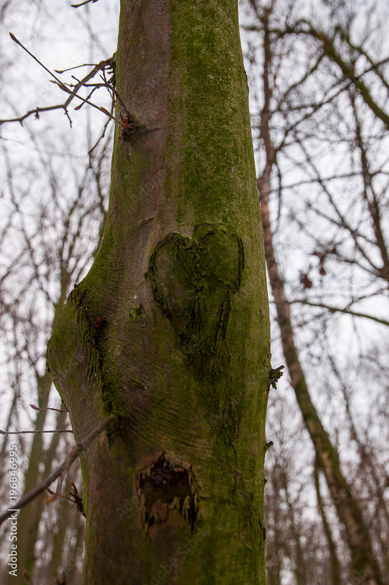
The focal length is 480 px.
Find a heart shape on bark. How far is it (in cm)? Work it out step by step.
Position in the image: (198, 291)
Endpoints: (195, 227), (204, 375)
Apparent size = √((204 - 195)² + (375 - 227)²) = 148 px
Actual size ≈ 17.5 cm
Distance from the camera = focal length × actual size / apparent size = 480 × 17.5 / 148 = 56.8 cm
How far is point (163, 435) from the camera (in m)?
0.523
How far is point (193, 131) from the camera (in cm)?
62.0
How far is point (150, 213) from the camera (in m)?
0.616
